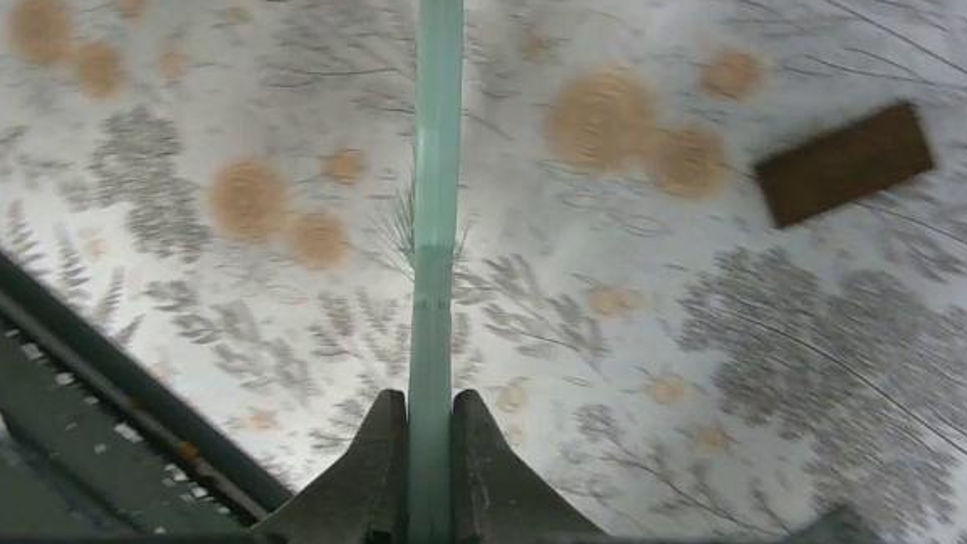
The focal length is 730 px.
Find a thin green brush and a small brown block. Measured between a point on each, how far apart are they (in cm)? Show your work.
Thin green brush: pixel (435, 163), depth ≈ 15.4 cm
Small brown block: pixel (860, 160), depth ≈ 27.7 cm
Difference across the image ≈ 16.6 cm
Depth difference = 27.7 − 15.4 = 12.3 cm
Distance = √(difference across the image² + depth difference²) = √(16.6² + 12.3²) = 20.7 cm
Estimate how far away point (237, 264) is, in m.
0.36
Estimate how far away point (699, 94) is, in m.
0.30
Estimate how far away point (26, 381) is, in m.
0.41
